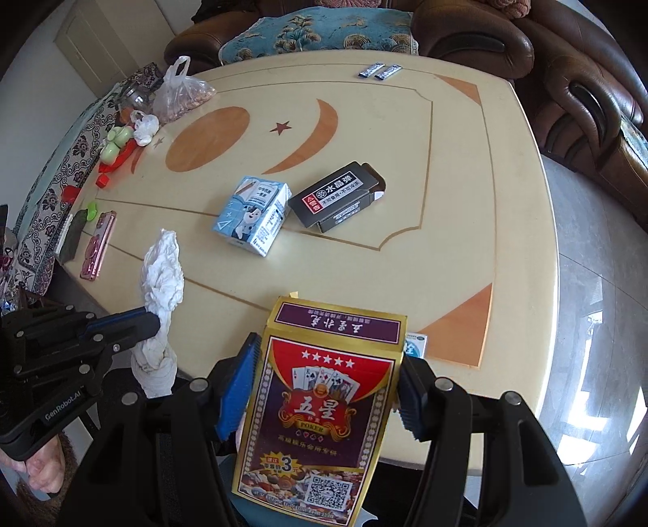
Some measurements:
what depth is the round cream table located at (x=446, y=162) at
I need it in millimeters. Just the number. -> 296
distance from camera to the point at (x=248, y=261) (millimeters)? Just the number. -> 302
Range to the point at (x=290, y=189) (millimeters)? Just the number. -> 325
